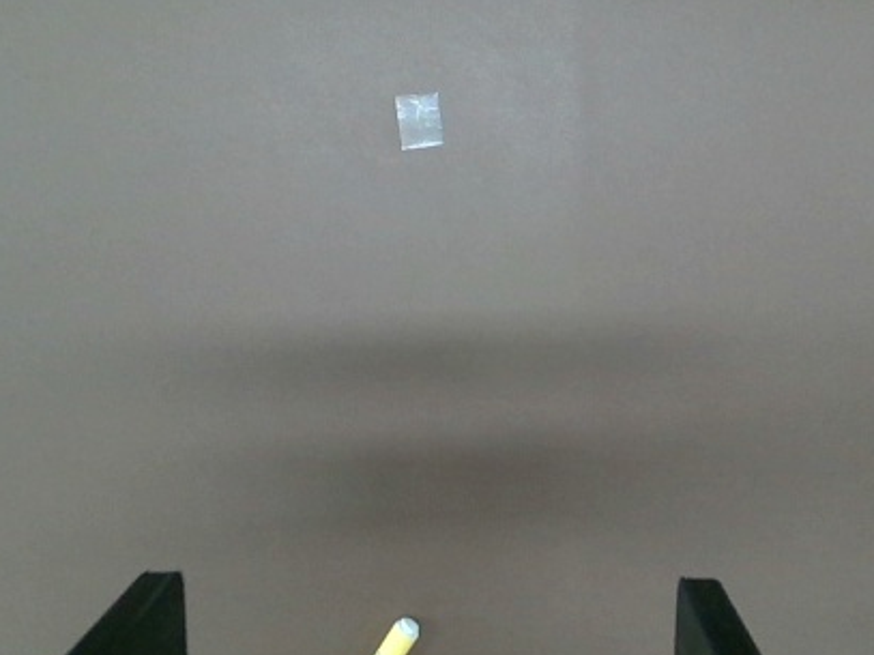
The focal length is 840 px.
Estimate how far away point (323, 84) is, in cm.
46.6
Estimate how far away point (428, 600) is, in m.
0.50
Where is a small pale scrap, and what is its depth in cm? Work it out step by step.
Pixel: (419, 110)
Endpoints: (417, 96), (421, 147)
Span in the image = sqrt((421 - 417)^2 + (147 - 96)^2) = 51 px
Real span: about 2.9 cm
Depth = focal length * real span / span in the image = 840 * 2.9 / 51 = 47.8 cm
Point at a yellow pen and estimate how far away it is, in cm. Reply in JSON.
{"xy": [404, 630], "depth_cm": 49.4}
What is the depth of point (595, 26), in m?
0.47
